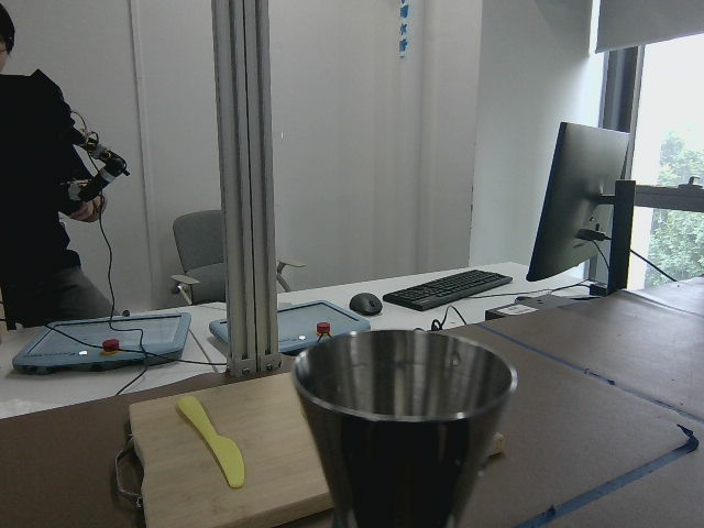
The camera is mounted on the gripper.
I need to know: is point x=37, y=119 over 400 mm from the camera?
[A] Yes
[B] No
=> [A]
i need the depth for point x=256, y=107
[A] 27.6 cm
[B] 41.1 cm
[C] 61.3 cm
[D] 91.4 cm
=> [C]
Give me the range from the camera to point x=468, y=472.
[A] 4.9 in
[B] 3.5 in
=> [A]
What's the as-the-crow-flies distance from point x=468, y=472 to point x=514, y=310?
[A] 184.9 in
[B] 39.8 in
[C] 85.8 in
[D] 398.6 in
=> [B]
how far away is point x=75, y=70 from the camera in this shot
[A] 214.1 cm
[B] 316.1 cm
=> [A]
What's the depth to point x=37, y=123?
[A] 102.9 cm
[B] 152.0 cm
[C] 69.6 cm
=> [A]
